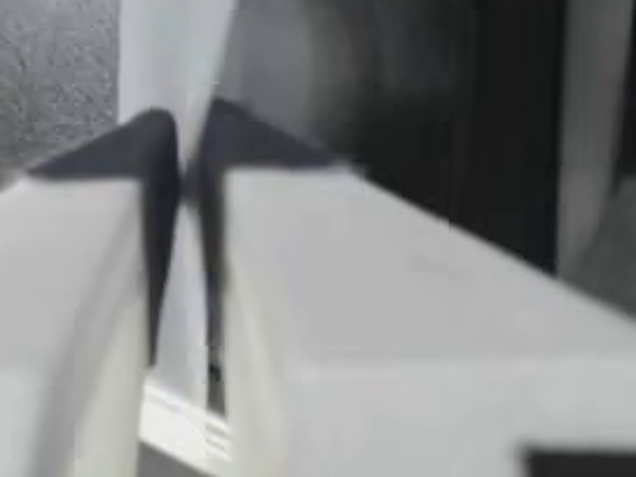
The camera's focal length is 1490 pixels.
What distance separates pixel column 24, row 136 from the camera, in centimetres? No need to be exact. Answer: 28
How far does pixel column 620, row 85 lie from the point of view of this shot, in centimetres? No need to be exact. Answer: 19
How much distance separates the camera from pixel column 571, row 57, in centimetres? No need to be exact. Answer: 17
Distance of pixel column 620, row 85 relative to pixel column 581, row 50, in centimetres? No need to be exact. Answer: 2
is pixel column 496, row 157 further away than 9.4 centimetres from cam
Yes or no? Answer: yes
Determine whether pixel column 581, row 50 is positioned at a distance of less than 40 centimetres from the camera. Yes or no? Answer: yes
